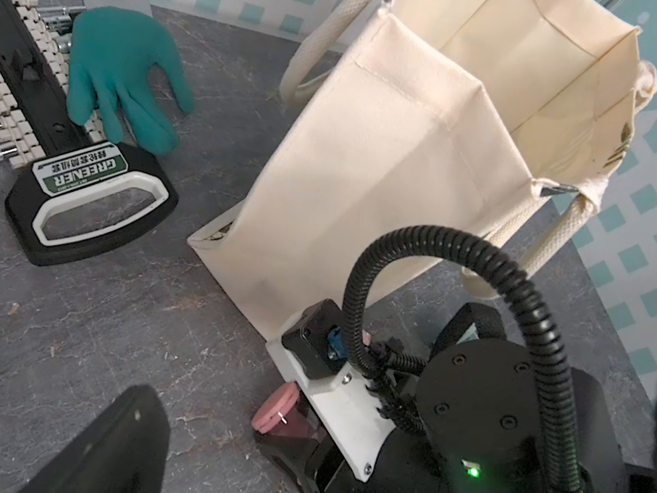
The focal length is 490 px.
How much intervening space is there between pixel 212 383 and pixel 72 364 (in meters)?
0.107

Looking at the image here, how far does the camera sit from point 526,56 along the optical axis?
412 mm

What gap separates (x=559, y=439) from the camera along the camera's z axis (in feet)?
0.539

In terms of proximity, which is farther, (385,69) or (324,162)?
(324,162)

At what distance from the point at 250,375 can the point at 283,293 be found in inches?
3.45

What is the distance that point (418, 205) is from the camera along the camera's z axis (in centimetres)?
27.4

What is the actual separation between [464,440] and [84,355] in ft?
0.917

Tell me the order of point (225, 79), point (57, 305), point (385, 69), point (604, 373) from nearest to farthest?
point (385, 69) → point (57, 305) → point (225, 79) → point (604, 373)

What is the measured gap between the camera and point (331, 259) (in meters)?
0.318

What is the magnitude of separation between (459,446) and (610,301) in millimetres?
681

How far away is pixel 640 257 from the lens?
755mm

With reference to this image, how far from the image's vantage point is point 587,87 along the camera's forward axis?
398mm

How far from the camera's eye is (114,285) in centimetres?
38.0

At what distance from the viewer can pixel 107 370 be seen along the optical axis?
350mm

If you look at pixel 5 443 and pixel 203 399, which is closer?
pixel 5 443

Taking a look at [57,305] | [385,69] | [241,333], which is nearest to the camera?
[385,69]

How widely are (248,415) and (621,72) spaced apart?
36.1 centimetres

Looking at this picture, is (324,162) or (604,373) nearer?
(324,162)

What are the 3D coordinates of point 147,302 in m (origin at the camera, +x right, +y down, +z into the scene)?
(-0.152, 0.044, 0.388)

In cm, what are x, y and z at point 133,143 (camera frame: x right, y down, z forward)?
(-16.5, -8.1, 38.7)

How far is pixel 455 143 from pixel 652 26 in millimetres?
684

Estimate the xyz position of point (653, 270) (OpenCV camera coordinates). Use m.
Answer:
(0.436, 0.028, 0.743)

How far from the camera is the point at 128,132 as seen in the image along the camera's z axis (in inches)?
15.27
